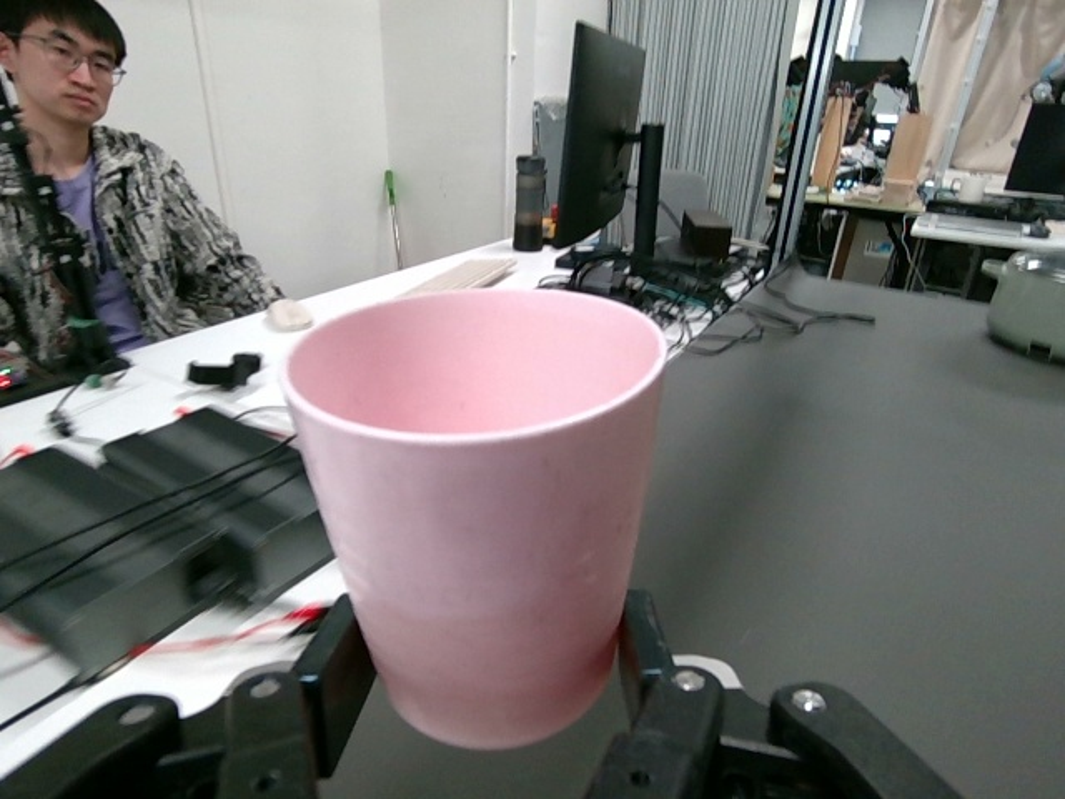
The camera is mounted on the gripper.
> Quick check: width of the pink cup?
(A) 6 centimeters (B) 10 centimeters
A
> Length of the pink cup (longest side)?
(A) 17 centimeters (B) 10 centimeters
B
